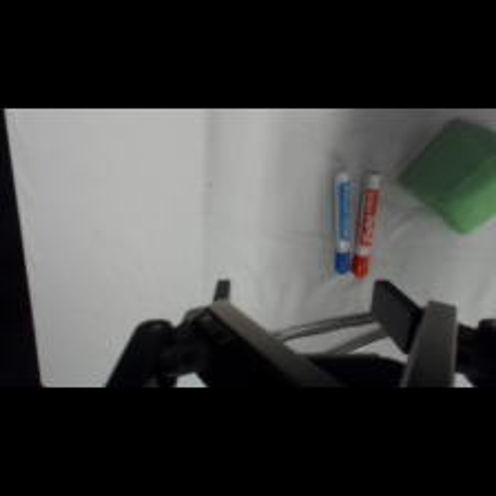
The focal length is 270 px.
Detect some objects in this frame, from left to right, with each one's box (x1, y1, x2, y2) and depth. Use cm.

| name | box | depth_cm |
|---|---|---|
| blue marker | [334, 173, 350, 275] | 32.1 |
| red marker | [352, 175, 381, 279] | 31.6 |
| green block | [399, 120, 496, 235] | 26.3 |

